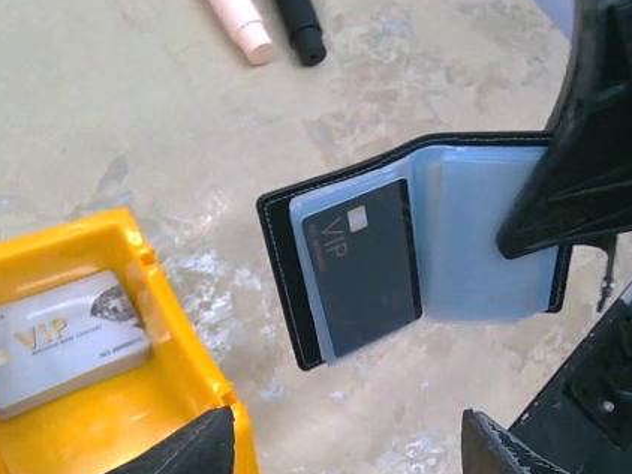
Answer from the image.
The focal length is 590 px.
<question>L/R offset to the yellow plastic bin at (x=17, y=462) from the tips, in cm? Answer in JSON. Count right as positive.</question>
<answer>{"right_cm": -19.0}</answer>
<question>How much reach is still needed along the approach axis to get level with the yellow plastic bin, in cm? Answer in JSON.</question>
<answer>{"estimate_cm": 7.6}</answer>
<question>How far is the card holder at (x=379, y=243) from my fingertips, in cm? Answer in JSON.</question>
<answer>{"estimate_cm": 14.5}</answer>
